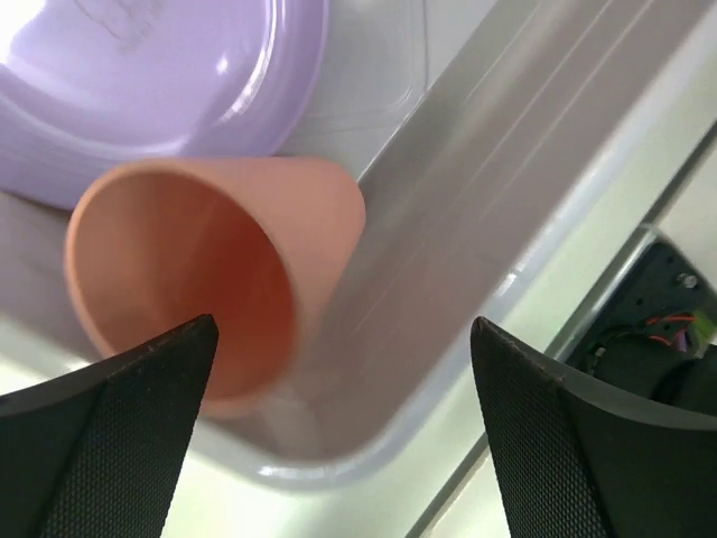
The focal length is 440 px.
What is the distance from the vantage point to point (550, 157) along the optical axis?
0.676 ft

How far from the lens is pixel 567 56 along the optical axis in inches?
9.33

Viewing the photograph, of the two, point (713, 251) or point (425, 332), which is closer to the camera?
point (425, 332)

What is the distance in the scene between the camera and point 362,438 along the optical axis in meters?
0.19

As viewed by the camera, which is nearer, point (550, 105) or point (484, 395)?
point (484, 395)

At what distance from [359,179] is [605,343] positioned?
23.2 cm

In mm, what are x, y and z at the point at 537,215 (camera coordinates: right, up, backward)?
(79, 25, -195)

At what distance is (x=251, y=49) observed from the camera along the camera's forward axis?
9.17 inches

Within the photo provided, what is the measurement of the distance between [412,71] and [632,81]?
0.12 m

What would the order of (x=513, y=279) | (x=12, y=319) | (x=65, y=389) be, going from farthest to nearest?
1. (x=513, y=279)
2. (x=12, y=319)
3. (x=65, y=389)

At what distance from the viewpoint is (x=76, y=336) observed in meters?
0.16

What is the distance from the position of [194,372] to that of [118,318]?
44 mm

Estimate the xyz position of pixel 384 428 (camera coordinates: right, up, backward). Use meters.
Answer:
(0.011, -0.067, -0.190)

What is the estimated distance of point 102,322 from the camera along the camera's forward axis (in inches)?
5.75

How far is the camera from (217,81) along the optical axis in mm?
237

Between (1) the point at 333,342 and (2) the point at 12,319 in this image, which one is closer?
(2) the point at 12,319

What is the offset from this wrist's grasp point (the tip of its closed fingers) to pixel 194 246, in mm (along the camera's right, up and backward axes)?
(-59, 27, -26)

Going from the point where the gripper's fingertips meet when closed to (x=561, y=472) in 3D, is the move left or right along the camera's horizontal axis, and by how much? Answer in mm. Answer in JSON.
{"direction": "right", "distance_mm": 43}

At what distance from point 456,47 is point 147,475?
273 millimetres

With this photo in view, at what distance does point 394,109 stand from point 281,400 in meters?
0.18

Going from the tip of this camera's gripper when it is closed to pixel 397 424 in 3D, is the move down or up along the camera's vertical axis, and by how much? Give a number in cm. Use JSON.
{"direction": "down", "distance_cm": 4.9}

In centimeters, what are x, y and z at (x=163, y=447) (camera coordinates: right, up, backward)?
(-4.9, -4.3, -10.8)

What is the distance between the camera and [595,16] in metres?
0.24

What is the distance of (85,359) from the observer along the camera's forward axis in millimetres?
155

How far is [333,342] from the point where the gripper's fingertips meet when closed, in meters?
0.10

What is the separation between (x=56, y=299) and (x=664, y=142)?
0.40 metres

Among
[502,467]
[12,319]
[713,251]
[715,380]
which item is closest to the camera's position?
[502,467]
